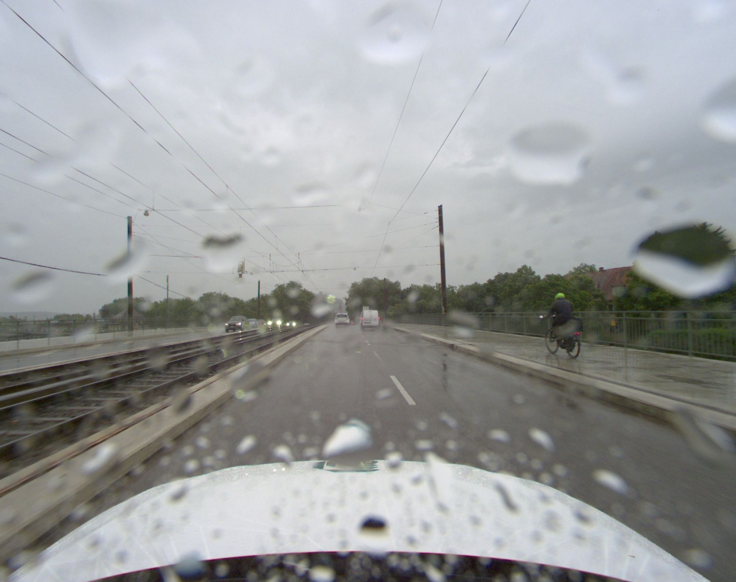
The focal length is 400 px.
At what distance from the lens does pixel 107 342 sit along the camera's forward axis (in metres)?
25.3

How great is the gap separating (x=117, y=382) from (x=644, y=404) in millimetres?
9742

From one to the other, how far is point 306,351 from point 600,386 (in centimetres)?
1068

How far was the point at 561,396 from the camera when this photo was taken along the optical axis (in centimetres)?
719

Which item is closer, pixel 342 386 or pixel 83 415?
pixel 83 415

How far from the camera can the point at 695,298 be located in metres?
56.8

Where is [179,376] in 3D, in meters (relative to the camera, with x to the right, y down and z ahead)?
(-4.65, 2.08, 9.33)

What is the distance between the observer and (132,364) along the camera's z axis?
38.3 feet

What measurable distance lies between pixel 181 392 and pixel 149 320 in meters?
38.1

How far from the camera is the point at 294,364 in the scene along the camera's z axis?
11.8 meters

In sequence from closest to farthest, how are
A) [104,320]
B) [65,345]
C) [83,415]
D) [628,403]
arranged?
1. [83,415]
2. [628,403]
3. [65,345]
4. [104,320]

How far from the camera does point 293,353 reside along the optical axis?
14801mm

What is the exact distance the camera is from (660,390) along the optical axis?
264 inches

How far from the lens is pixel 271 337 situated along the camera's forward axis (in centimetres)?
2580

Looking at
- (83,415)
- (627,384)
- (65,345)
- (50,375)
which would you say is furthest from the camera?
(65,345)

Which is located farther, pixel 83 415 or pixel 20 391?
pixel 20 391

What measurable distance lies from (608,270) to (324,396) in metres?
84.6

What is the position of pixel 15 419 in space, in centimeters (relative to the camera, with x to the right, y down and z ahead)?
(-518, 186, 539)

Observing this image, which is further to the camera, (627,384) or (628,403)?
(627,384)

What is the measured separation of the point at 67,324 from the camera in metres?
28.0

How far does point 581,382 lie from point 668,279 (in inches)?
2493

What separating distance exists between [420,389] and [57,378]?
8131 millimetres

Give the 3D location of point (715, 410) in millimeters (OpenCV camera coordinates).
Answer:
(4492, 1550, 5473)
